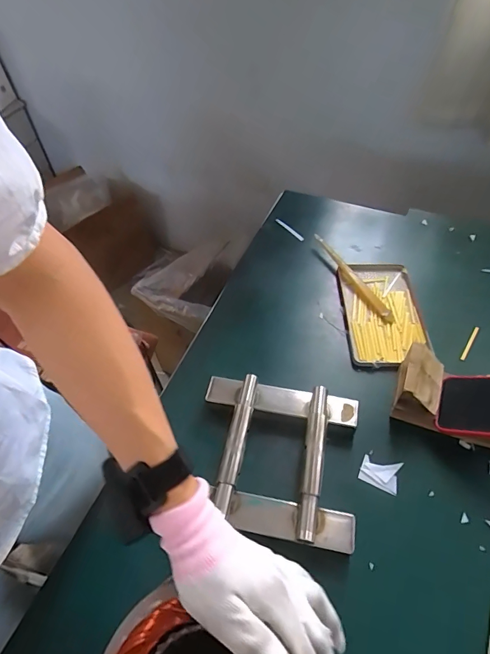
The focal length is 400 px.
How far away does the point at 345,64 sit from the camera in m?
0.928

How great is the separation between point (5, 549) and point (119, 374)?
226mm

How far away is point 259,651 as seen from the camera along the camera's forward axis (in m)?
0.253

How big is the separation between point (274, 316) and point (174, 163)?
1.125 meters

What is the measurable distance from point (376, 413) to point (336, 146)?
1051 mm

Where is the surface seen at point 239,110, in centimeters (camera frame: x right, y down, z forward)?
(-1.8, -77.2, 139.7)

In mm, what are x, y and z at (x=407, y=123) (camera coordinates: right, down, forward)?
(425, -532, 1027)

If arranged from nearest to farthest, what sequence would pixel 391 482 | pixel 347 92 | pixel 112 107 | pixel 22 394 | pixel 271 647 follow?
1. pixel 271 647
2. pixel 22 394
3. pixel 391 482
4. pixel 347 92
5. pixel 112 107

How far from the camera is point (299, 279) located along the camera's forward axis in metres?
0.673

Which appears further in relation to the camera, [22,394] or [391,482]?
[391,482]

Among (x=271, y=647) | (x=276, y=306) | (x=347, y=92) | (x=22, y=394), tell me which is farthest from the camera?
(x=347, y=92)

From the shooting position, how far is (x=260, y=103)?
1345 millimetres

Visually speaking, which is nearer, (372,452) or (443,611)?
(443,611)

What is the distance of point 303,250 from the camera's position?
0.731m

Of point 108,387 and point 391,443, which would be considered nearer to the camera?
point 108,387

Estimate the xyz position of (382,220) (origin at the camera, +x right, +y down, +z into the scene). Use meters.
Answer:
(0.267, -0.206, 0.766)

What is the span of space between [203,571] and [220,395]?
25.6cm

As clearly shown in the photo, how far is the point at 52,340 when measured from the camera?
0.925 ft

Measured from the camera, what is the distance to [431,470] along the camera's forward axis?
48.0cm

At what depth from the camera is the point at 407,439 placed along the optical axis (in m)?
0.504

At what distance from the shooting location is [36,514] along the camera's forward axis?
1.443 feet

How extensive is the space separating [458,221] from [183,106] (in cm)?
104.2

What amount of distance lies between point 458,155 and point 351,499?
103.2 centimetres
